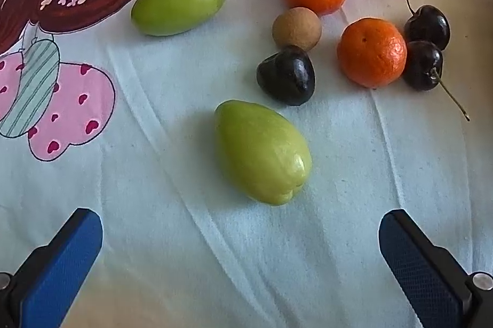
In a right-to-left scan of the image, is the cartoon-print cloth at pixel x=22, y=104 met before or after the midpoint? after
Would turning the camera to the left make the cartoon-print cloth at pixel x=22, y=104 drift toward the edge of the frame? no
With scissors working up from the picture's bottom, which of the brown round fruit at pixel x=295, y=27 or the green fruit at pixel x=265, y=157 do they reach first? the green fruit
